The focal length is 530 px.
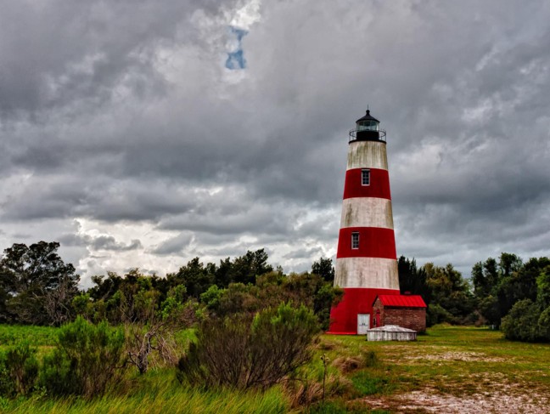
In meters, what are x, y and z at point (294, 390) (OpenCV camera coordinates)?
(0.41, 3.89, 11.22)

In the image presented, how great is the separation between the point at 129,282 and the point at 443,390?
3659 cm

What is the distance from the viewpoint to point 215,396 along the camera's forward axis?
9.44 m

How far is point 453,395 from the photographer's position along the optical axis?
12.9m

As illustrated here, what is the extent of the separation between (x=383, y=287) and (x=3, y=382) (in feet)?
104

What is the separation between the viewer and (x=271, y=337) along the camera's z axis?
36.4ft

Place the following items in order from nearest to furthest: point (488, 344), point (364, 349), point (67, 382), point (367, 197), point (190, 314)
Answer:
point (67, 382), point (190, 314), point (364, 349), point (488, 344), point (367, 197)

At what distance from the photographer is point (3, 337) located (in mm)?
32068

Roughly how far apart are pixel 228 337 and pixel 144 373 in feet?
8.31

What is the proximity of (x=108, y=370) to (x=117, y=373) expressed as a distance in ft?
1.25

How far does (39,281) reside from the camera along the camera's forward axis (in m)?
64.0

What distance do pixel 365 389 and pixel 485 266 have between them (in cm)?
7279

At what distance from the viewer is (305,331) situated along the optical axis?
1202 centimetres

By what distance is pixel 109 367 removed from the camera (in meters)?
9.61

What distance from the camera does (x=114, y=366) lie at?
31.8ft

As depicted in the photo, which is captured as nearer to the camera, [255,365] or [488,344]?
[255,365]

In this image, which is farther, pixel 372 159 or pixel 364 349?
pixel 372 159

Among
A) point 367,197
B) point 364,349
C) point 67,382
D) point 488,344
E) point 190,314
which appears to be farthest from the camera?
point 367,197

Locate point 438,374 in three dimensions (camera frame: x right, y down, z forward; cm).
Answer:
(508, 520, 1643)

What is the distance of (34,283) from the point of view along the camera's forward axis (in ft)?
206

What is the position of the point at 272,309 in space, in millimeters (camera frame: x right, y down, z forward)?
(-78, 2725, 14010)

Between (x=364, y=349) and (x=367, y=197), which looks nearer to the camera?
(x=364, y=349)

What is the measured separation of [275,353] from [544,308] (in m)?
26.1
